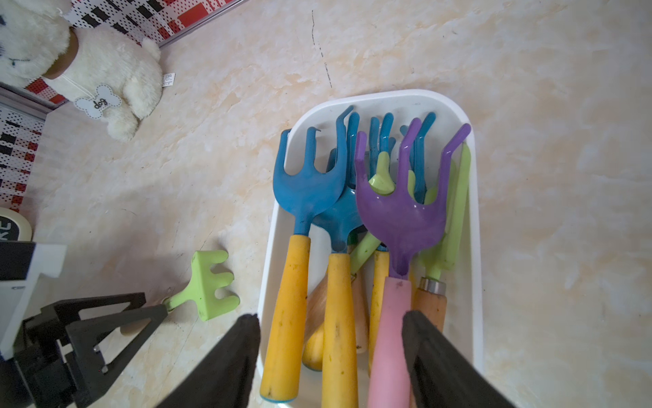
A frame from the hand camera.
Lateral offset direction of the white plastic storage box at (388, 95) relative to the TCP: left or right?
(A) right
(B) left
(A)
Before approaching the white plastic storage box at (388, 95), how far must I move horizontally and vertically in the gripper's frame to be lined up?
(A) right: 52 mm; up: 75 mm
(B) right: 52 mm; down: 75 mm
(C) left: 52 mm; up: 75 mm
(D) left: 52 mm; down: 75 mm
(A)
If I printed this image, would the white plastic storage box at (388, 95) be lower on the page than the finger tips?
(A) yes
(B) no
(B)
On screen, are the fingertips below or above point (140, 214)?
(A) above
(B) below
(B)
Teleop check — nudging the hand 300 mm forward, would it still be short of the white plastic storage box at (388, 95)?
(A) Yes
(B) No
(B)
